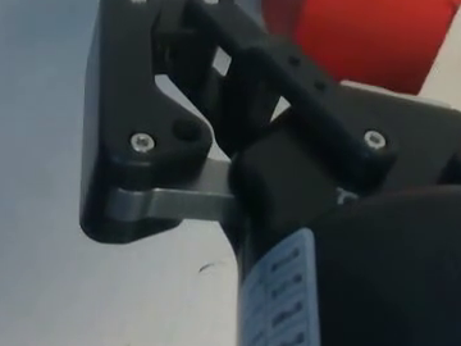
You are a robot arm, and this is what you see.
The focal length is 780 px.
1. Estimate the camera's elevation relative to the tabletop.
about 24.8 centimeters
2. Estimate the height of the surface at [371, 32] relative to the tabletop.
about 5.4 centimeters
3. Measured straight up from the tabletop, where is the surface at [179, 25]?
about 8.7 centimeters
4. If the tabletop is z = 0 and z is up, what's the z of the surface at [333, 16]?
about 5.3 centimeters
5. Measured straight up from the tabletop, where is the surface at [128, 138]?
about 13.4 centimeters
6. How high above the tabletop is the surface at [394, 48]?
about 5.4 centimeters
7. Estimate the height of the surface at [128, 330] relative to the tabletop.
about 0.0 centimeters
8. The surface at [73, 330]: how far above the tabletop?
about 0.0 centimeters
